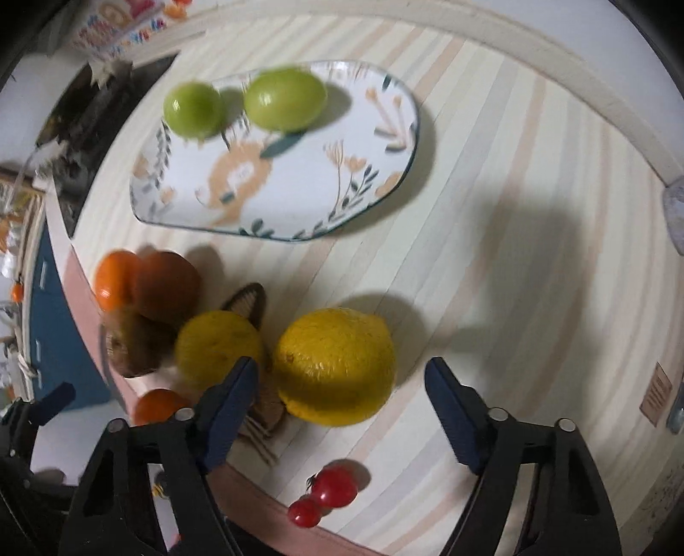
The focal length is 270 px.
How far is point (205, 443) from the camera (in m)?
0.061
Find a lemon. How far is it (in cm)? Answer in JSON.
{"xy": [333, 359], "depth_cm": 11.0}
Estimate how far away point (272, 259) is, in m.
0.181
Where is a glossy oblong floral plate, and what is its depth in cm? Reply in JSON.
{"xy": [250, 180], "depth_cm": 18.3}
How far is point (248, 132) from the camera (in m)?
0.189
